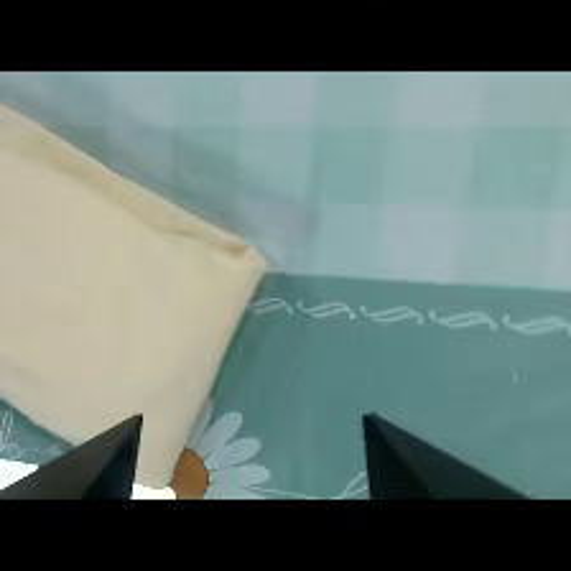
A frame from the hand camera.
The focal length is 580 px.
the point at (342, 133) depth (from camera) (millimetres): 301
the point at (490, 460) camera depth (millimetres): 316
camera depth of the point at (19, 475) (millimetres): 431
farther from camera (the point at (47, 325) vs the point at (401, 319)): point at (47, 325)
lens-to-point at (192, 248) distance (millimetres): 331
